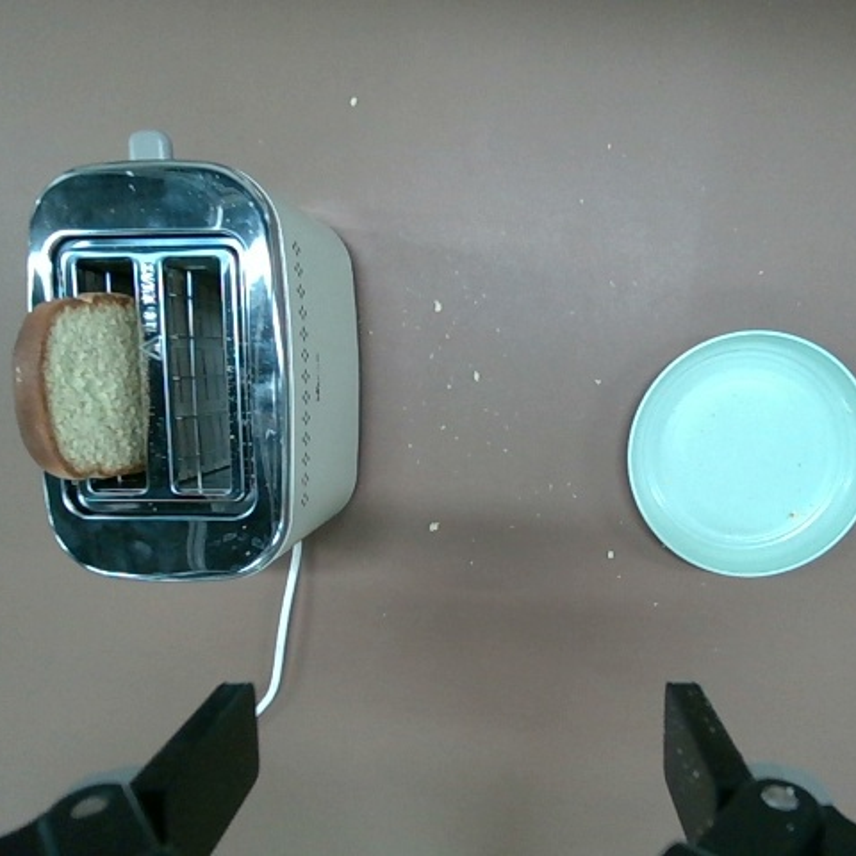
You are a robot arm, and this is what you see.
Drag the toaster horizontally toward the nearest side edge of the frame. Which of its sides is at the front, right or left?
Left.
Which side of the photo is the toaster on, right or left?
Left.
